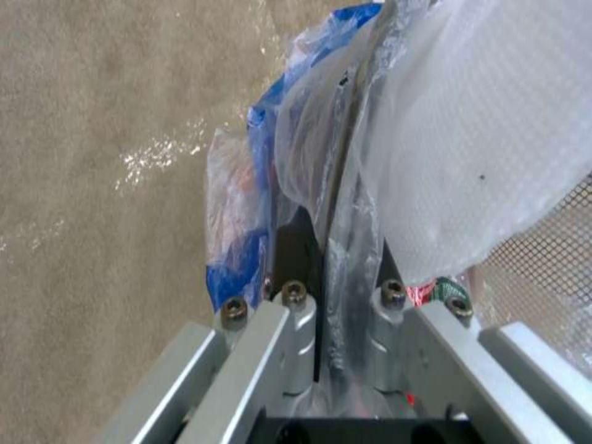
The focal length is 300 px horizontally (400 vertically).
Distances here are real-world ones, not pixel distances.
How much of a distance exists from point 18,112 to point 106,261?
0.592ft

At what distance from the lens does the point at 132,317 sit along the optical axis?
0.426 m

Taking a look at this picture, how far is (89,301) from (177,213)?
0.477ft

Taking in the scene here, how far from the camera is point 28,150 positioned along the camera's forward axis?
0.394m

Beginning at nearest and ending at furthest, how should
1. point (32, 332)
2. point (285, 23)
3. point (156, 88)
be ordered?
point (32, 332) → point (156, 88) → point (285, 23)

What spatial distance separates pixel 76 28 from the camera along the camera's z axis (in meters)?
0.430

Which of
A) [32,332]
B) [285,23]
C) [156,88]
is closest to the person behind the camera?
[32,332]

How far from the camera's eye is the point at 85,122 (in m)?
0.424

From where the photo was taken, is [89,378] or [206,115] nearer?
[89,378]

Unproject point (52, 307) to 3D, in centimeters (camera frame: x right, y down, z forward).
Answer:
(-31.5, 8.4, 39.1)

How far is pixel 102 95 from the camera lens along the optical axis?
0.436 m

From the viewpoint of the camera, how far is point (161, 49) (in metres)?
0.476

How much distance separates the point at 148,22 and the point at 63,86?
14.1cm

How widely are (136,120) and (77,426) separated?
1.058ft

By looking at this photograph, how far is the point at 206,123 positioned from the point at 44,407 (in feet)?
1.191

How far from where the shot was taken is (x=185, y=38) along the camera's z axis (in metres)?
0.494

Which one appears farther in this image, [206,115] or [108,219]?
[206,115]

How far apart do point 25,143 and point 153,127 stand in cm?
15.5

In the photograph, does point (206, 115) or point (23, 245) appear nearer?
point (23, 245)

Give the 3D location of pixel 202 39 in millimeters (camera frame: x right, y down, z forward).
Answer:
(-154, -229, 505)

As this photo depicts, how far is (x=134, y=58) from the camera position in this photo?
0.459 m

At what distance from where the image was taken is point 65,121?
1.360 ft

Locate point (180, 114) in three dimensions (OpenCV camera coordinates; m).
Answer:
(-0.181, -0.127, 0.480)
